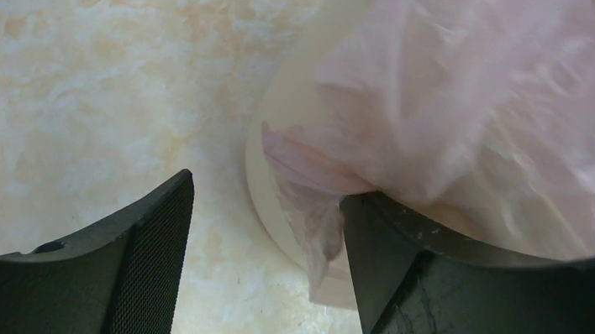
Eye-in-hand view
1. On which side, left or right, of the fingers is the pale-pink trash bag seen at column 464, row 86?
Right.
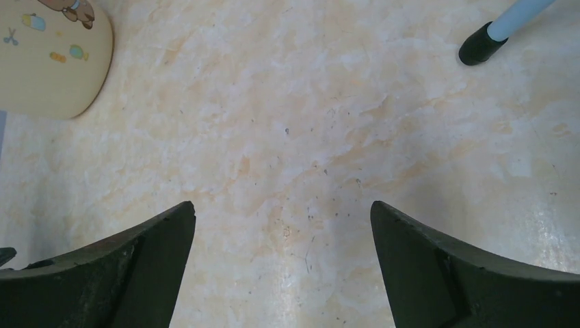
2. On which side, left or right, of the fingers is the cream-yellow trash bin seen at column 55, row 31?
Left.
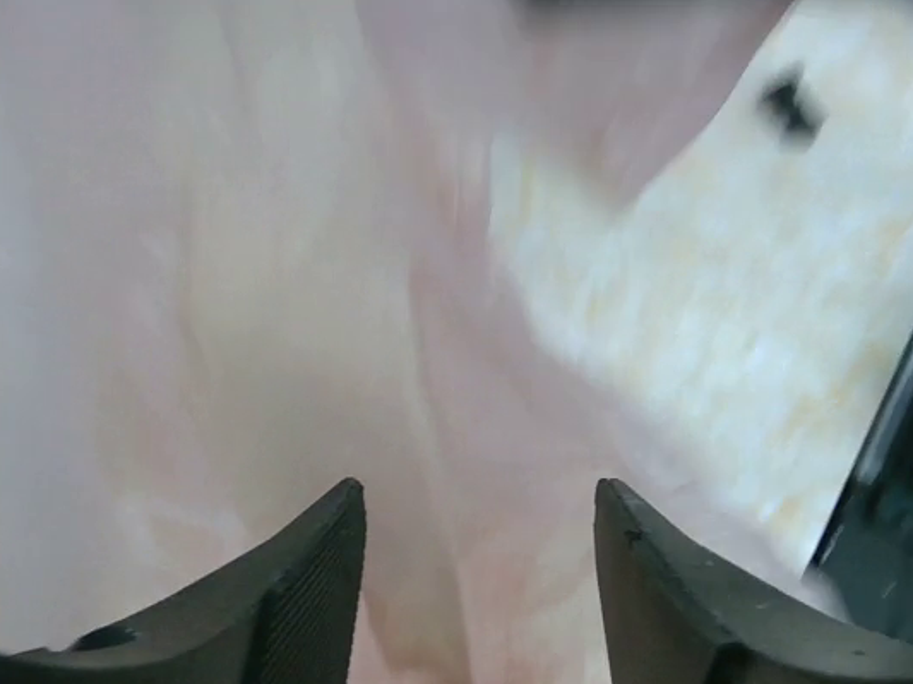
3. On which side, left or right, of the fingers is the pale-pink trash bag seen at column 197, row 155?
Left.
